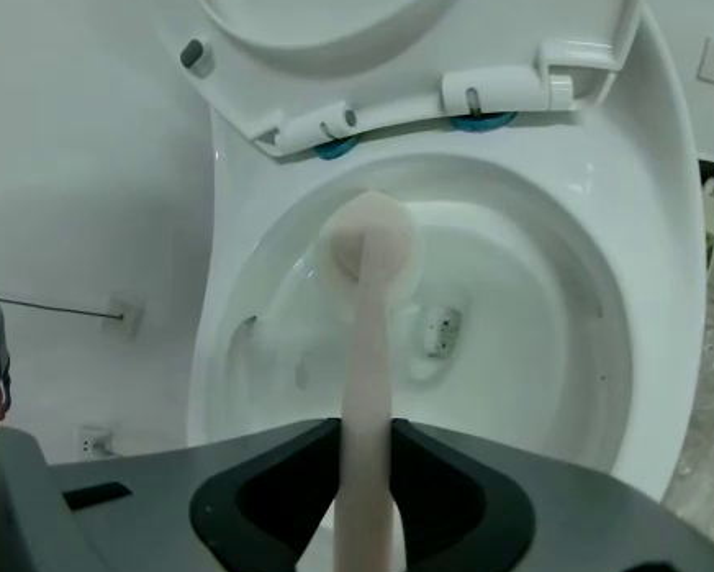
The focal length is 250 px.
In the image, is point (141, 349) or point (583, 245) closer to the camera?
point (583, 245)

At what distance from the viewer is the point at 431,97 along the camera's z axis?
0.519 ft

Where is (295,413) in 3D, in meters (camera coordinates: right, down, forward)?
(-0.069, 0.141, 0.250)

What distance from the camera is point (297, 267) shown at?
0.29 meters

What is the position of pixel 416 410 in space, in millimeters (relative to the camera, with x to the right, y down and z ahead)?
(72, 151, 273)

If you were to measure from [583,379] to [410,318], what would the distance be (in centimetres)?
25.4

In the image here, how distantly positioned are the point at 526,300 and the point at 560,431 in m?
0.11

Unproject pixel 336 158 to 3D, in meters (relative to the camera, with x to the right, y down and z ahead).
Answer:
(-0.021, -0.125, 0.230)

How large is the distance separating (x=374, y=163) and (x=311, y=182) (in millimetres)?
67

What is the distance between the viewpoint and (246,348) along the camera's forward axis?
0.879 feet

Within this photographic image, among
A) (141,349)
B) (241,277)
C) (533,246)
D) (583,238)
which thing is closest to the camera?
(583,238)

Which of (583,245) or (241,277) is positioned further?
(241,277)

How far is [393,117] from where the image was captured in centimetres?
18.1

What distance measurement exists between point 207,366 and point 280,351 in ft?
0.28

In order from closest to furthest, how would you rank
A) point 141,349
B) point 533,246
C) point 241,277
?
1. point 533,246
2. point 241,277
3. point 141,349

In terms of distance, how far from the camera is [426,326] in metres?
0.39

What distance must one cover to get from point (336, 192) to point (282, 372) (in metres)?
0.21

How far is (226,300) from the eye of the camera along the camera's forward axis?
237 millimetres

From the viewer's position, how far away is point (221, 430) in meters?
0.20

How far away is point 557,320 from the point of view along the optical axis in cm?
15.1

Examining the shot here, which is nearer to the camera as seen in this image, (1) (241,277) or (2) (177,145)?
(1) (241,277)

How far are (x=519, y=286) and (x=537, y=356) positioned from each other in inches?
2.39

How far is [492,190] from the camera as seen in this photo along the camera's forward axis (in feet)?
0.56
